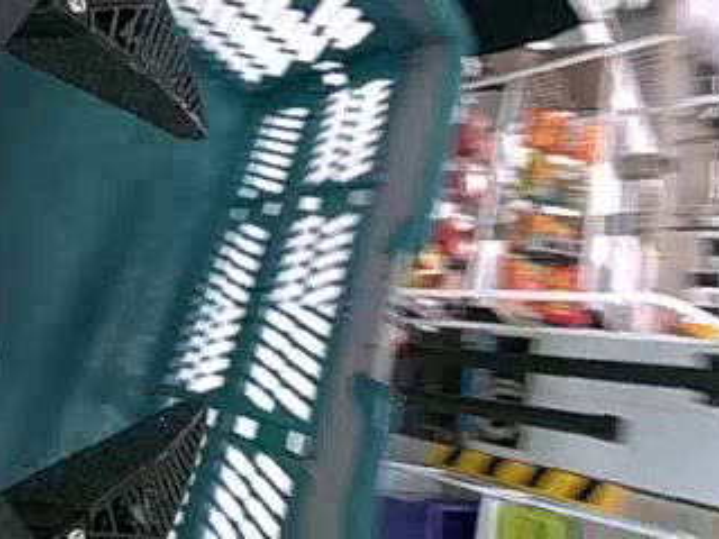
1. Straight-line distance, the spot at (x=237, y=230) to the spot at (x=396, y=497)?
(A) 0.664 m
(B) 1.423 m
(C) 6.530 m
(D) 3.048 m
(B)
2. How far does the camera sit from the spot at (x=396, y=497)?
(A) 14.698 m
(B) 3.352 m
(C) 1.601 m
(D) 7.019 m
(C)
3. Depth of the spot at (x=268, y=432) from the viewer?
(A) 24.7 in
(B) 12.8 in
(B)
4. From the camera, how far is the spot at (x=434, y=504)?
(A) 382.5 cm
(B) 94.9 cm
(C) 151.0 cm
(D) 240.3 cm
(C)
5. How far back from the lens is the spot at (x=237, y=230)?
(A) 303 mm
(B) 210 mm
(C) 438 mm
(C)
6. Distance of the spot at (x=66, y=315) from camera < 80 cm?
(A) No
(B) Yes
(B)
